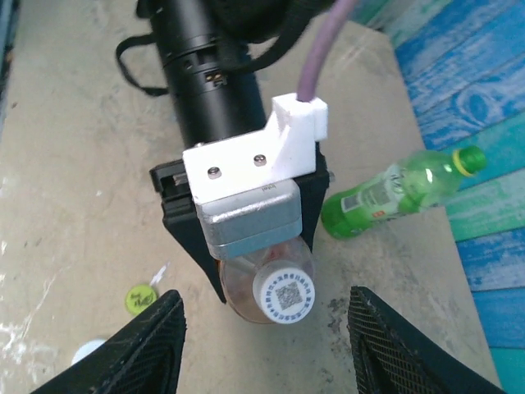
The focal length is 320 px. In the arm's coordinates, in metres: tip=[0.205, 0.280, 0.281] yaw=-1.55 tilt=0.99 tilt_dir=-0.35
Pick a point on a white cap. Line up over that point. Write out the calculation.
White cap: at (283, 287)
Where the gripper would land: (135, 325)
Error right in the image ≈ 0.039 m
Error up in the image ≈ 0.014 m
Image right, in the arm's axes = (cos(yaw), sin(yaw)) = (cos(-1.55), sin(-1.55)) = (0.021, -1.000)
Image up, in the arm's axes = (-sin(yaw), cos(yaw)) = (1.000, 0.021)
Move = error right * image right + error up * image up = 0.039 * (0.021, -1.000) + 0.014 * (1.000, 0.021) = (0.015, -0.039) m
New position = tip + move = (0.205, 0.280) + (0.015, -0.039) = (0.220, 0.241) m
Length of the move = sqrt(0.015^2 + (-0.039)^2) = 0.042 m
Lined up before moving (within 0.02 m)? 0.042 >= 0.02, so no
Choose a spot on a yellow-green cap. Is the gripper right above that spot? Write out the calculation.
Yellow-green cap: at (141, 295)
Where the gripper would land: (135, 325)
Error right in the image ≈ 0.001 m
Error up in the image ≈ 0.028 m
Image right, in the arm's axes = (cos(yaw), sin(yaw)) = (cos(-1.55), sin(-1.55)) = (0.021, -1.000)
Image up, in the arm's axes = (-sin(yaw), cos(yaw)) = (1.000, 0.021)
Move = error right * image right + error up * image up = 0.001 * (0.021, -1.000) + 0.028 * (1.000, 0.021) = (0.028, 0.000) m
New position = tip + move = (0.205, 0.280) + (0.028, 0.000) = (0.233, 0.280) m
Length of the move = sqrt(0.028^2 + 0.000^2) = 0.028 m
Lined up (within 0.02 m)? 0.028 >= 0.02, so no
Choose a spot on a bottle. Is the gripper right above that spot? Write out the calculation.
Bottle: at (418, 182)
Where the gripper would land: (135, 325)
Error right in the image ≈ 0.242 m
Error up in the image ≈ 0.141 m
Image right, in the arm's axes = (cos(yaw), sin(yaw)) = (cos(-1.55), sin(-1.55)) = (0.021, -1.000)
Image up, in the arm's axes = (-sin(yaw), cos(yaw)) = (1.000, 0.021)
Move = error right * image right + error up * image up = 0.242 * (0.021, -1.000) + 0.141 * (1.000, 0.021) = (0.146, -0.239) m
New position = tip + move = (0.205, 0.280) + (0.146, -0.239) = (0.351, 0.041) m
Length of the move = sqrt(0.146^2 + (-0.239)^2) = 0.280 m
Lined up (within 0.02 m)? 0.280 >= 0.02, so no
